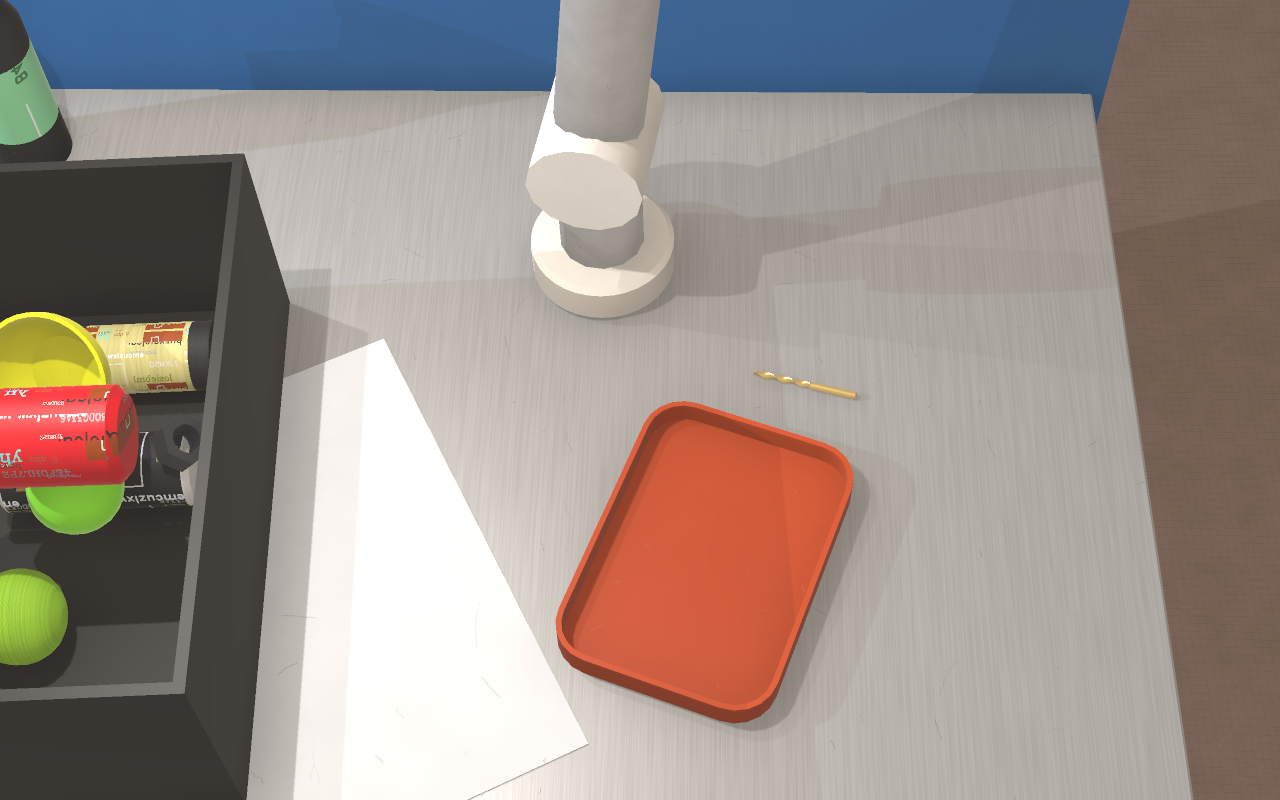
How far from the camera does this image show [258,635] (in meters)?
1.228

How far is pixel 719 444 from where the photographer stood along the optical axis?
1.308 metres

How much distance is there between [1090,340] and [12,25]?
83.3cm

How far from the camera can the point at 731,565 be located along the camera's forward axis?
1254 millimetres

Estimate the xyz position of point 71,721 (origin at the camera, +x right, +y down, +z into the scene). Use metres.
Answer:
(-0.327, 0.185, 1.054)

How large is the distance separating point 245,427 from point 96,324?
23.3 cm

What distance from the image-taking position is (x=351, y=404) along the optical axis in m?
1.338

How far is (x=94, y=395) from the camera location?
3.707 ft

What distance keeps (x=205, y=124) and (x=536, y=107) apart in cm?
27.0

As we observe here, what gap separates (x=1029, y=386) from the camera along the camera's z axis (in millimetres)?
1333

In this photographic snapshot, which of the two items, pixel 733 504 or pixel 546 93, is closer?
pixel 733 504

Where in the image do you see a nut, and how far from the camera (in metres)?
[168,446], 1.228 metres

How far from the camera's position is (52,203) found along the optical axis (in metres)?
1.274

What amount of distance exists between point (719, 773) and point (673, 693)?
0.192 ft

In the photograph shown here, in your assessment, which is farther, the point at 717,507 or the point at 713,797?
the point at 717,507

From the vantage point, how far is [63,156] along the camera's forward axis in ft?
4.825

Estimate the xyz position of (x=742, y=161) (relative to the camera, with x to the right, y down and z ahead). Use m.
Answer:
(0.082, -0.190, 1.458)

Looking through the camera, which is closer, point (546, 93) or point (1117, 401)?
point (1117, 401)

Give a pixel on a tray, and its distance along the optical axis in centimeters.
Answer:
(706, 561), 125.6 centimeters
